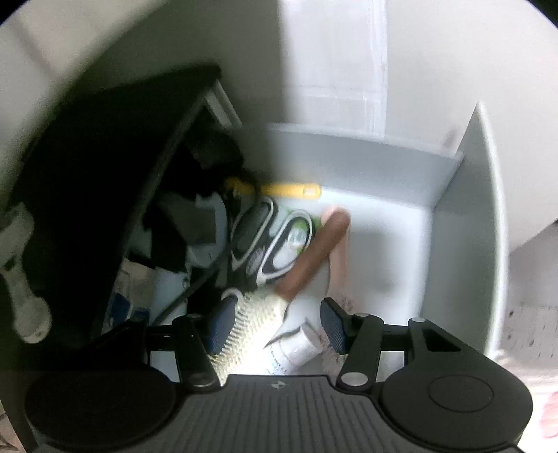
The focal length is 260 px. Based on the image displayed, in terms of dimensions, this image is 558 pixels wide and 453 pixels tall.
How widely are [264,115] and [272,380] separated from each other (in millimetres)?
266

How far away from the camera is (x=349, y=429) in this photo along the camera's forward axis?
0.143 ft

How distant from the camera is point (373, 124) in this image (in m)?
0.228

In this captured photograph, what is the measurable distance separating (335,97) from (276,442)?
254mm

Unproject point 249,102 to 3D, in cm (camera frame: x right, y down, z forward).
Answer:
(-3.3, -15.0, 24.6)

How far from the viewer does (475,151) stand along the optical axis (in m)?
0.129

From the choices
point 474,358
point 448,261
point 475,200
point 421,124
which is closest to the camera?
point 474,358

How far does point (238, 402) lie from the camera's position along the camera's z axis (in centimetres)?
5.3

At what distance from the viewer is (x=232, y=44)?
17.8 cm

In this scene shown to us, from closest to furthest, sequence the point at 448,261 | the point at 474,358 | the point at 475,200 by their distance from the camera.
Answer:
the point at 474,358 → the point at 475,200 → the point at 448,261

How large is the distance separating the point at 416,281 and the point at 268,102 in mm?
231

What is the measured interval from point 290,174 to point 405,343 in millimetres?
206

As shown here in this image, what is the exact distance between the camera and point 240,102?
0.248m

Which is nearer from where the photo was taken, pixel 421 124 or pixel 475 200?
pixel 475 200

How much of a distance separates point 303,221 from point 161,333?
0.189m

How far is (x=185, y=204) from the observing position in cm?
20.7

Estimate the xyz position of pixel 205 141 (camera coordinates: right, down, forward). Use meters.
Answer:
(-0.066, -0.090, 0.211)

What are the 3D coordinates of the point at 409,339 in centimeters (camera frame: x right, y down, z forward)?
(4.7, 3.5, 8.2)

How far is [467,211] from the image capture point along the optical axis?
5.64 inches

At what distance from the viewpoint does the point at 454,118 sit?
182mm

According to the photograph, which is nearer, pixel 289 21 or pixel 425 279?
pixel 289 21

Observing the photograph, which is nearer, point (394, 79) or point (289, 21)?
point (289, 21)

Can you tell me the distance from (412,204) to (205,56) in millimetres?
247
